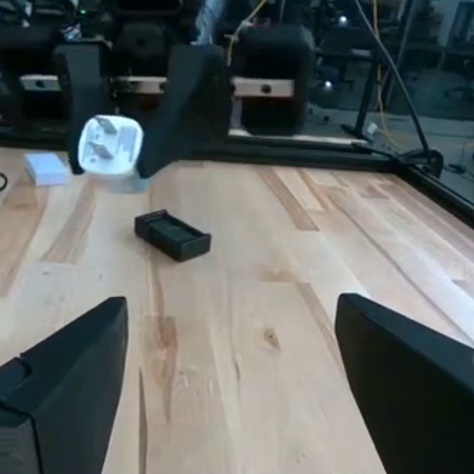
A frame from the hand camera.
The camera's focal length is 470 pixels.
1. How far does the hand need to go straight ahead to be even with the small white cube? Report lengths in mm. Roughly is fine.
roughly 394mm
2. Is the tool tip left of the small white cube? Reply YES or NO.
NO
